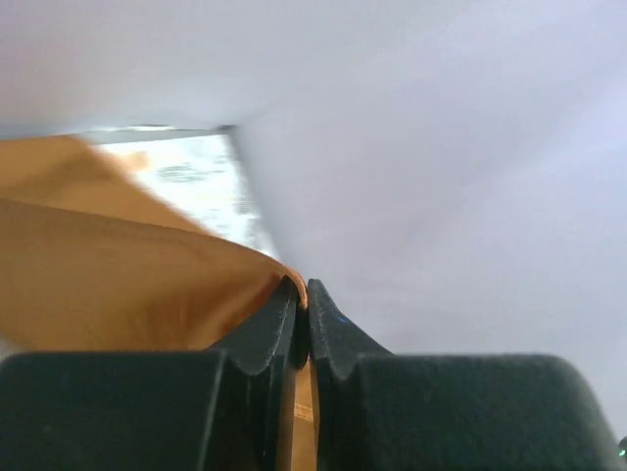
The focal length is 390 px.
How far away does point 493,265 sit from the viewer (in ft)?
2.04

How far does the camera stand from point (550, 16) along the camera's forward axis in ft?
1.67

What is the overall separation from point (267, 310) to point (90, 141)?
39.6cm

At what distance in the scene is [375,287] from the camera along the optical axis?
2.278 feet

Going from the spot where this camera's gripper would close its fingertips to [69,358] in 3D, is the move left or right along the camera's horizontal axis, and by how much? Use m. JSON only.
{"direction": "left", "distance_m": 0.019}

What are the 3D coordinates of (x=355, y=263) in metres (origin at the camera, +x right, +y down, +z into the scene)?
(0.089, 0.044, 0.695)

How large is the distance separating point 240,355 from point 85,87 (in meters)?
0.35

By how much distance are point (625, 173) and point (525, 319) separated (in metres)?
0.26

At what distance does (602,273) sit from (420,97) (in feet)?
1.24

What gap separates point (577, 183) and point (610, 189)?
0.04m

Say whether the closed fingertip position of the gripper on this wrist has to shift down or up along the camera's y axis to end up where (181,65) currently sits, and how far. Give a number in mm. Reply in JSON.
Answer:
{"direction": "up", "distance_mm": 189}

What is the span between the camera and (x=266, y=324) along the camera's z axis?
0.10 meters

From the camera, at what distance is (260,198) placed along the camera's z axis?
69.8cm

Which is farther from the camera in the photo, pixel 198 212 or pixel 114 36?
pixel 198 212

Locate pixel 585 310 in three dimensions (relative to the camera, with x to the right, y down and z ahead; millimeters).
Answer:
(434, 111, 590)

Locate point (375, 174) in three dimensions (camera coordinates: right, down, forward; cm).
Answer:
(11.7, -10.9, 64.5)

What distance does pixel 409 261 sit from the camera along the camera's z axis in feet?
2.18

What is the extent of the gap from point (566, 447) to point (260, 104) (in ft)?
2.17

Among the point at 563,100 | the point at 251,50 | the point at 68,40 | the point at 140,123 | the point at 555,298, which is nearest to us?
the point at 68,40

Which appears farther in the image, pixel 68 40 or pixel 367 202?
pixel 367 202

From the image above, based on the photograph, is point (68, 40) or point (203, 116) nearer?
point (68, 40)

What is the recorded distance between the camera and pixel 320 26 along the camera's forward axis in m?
0.43

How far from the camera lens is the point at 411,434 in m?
0.03

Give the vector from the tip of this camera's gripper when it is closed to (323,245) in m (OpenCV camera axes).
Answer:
(0.034, -0.006, 0.557)

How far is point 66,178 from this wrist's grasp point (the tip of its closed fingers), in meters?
0.33

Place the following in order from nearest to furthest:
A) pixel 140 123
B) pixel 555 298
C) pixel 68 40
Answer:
pixel 68 40 < pixel 140 123 < pixel 555 298

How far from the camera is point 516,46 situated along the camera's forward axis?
1.741 feet
